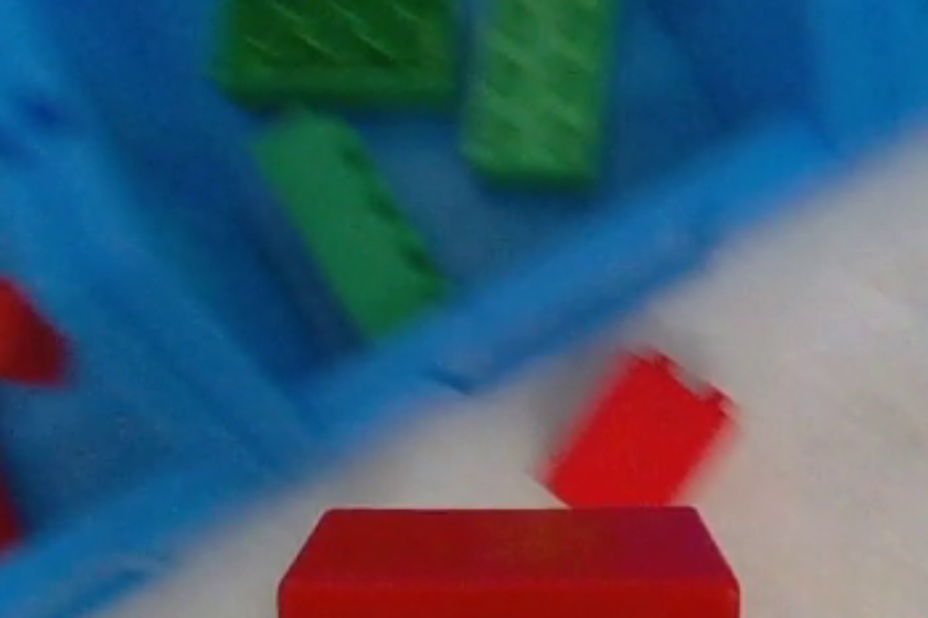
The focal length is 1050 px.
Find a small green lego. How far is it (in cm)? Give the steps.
Position in the image: (534, 123)
Opposite edges: (479, 52), (611, 68)
Size in pixels = √((611 − 479)² + (68 − 52)²) = 133 px
True size ≈ 3.5 cm
Distance = focal length × true size / size in pixels = 1050 × 3.5 / 133 = 27.6 cm
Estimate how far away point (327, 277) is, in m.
0.257
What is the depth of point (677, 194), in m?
0.228
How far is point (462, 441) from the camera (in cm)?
28.3
